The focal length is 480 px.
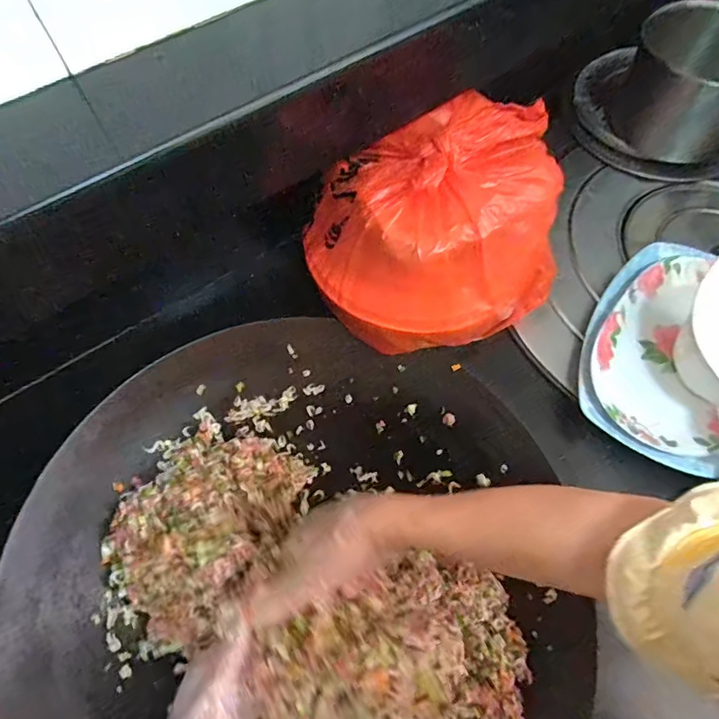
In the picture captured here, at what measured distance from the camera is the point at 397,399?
0.576 meters

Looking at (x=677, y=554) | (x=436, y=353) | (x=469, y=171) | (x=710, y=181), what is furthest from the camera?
(x=710, y=181)

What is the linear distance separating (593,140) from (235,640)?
2.426 ft

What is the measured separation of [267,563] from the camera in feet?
1.444

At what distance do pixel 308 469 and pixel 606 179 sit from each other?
55.2 centimetres

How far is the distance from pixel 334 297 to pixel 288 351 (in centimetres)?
10.8

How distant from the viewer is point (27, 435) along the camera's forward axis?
548 millimetres

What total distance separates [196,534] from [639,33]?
801mm

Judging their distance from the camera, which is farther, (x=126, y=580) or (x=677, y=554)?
(x=126, y=580)

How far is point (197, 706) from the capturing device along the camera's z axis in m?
0.370

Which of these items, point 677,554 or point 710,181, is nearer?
point 677,554

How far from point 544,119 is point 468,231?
0.165 meters

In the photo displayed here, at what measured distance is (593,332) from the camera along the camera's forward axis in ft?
1.700

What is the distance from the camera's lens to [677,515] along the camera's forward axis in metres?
0.295

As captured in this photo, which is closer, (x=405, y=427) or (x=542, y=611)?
(x=542, y=611)

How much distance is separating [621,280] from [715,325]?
12.9 cm

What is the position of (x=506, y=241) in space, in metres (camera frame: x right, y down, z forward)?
(0.138, -0.110, 0.447)

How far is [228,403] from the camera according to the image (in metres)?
0.582

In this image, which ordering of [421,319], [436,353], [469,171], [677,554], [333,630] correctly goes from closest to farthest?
[677,554]
[333,630]
[469,171]
[421,319]
[436,353]

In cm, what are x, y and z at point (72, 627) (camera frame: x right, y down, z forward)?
(-28.6, 26.7, 47.4)

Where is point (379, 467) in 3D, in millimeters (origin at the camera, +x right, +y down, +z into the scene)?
(25, 136, 597)

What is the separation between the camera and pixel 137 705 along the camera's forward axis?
47.2 centimetres

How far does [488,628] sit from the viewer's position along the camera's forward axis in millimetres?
464
